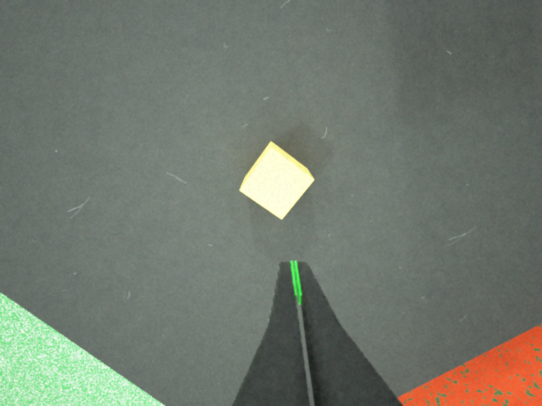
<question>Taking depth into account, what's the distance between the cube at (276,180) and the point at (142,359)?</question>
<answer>12.6 in</answer>
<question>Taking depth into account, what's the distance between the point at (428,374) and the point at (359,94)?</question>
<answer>15.2 in</answer>
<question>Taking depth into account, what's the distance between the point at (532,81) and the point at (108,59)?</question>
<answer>15.1 in</answer>
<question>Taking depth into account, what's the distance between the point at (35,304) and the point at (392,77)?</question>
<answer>18.7 in</answer>
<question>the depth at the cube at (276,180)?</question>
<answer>8.6 in</answer>
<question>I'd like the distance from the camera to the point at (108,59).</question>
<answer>9.0 in</answer>
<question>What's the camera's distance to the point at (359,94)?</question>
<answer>9.3 in</answer>
